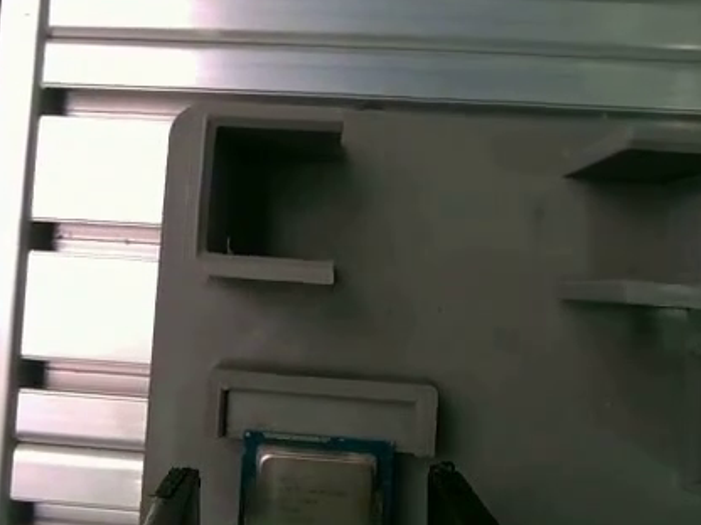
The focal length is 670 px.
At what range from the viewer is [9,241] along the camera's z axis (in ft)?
0.60

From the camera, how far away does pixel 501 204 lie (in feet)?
0.60

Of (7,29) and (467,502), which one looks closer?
(467,502)

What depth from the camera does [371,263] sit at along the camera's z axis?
18.2 cm

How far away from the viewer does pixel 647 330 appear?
18.5 centimetres

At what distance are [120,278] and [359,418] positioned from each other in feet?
0.25

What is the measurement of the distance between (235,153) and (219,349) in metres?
0.05

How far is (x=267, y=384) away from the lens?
6.71 inches

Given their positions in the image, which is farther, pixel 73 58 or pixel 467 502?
pixel 73 58

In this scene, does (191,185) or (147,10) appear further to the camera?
(147,10)

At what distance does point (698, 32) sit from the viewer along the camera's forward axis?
19.5cm

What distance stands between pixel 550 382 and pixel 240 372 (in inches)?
3.21

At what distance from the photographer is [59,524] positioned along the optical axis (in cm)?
18.6

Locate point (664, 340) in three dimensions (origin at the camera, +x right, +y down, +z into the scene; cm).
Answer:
(8.2, 2.0, 18.5)

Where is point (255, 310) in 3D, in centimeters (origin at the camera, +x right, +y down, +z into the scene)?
(-2.6, 1.3, 18.0)

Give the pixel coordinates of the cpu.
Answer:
(314,509)

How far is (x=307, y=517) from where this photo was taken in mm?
166

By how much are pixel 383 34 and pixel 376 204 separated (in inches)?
2.01
